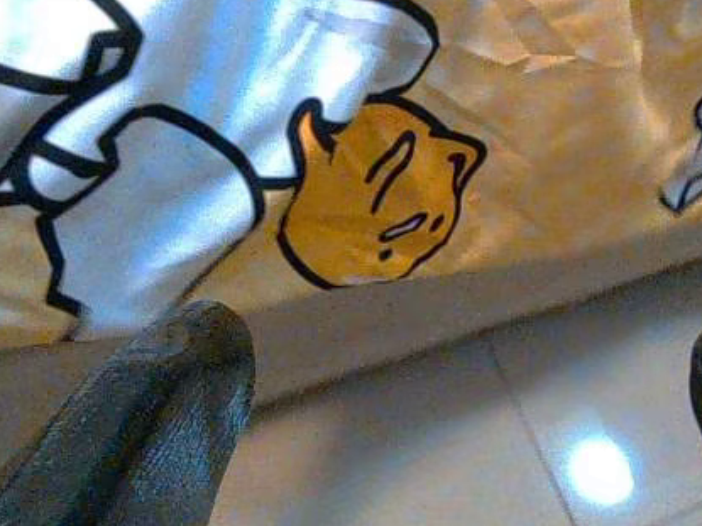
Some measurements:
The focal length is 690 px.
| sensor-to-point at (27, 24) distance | 27 cm |
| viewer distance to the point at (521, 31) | 35 cm |
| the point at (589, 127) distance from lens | 39 cm |
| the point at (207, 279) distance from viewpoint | 41 cm |
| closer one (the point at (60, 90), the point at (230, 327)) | the point at (230, 327) |
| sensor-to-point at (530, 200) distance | 45 cm |
